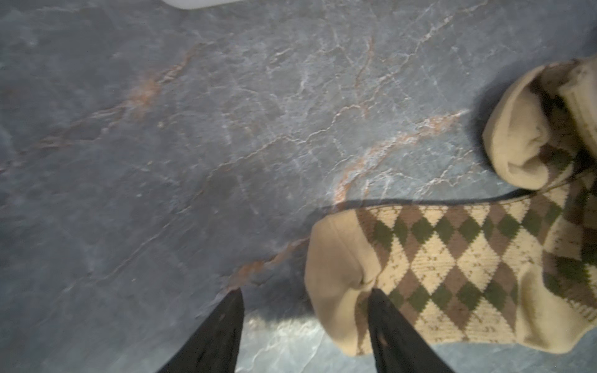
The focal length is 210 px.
To reach the argyle sock at <486, 272>, the hand has to go right.
For the fingertips to be even with the argyle sock at <486, 272>, the arm must advance 3.1 cm.
